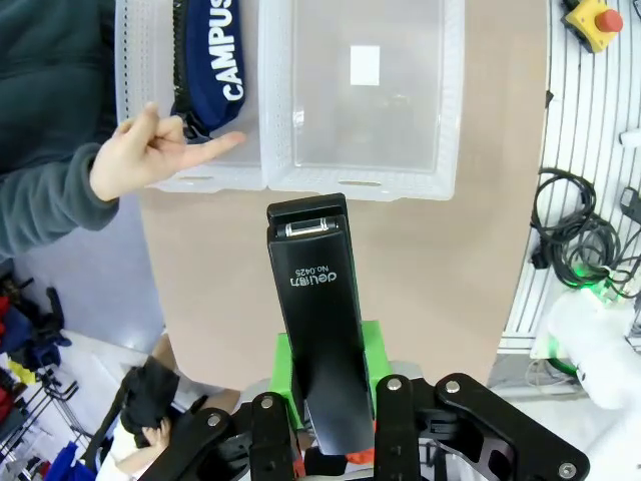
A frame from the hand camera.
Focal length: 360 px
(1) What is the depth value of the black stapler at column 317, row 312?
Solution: 0.131 m
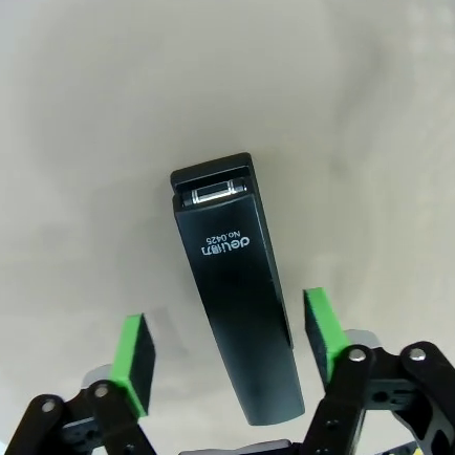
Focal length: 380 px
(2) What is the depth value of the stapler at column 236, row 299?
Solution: 0.138 m
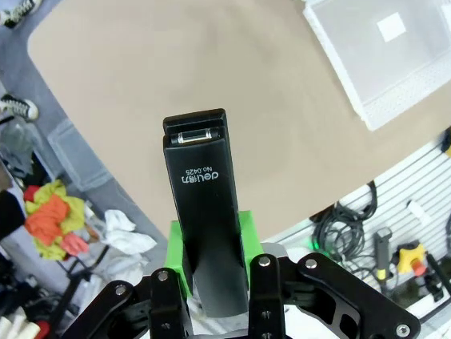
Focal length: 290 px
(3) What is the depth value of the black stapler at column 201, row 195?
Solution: 0.128 m
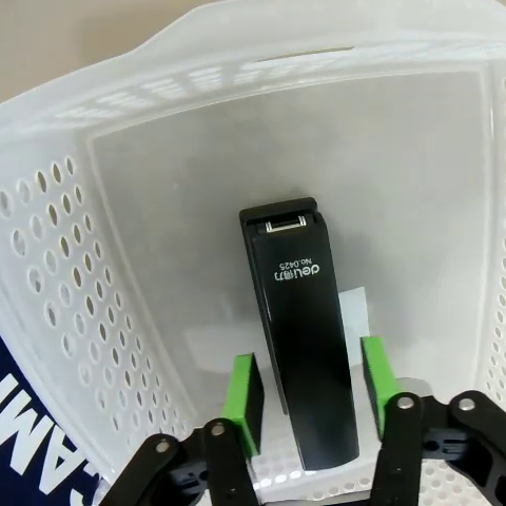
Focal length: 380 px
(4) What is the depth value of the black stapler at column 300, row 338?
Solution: 0.150 m
